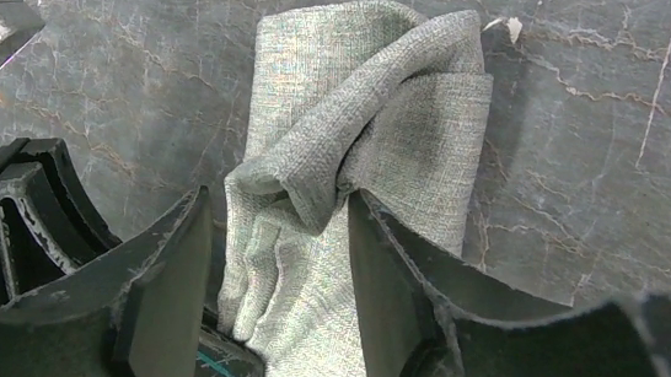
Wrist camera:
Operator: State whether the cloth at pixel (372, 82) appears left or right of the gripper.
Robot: right
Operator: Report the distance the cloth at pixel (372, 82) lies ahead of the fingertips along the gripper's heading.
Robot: 0.023 meters
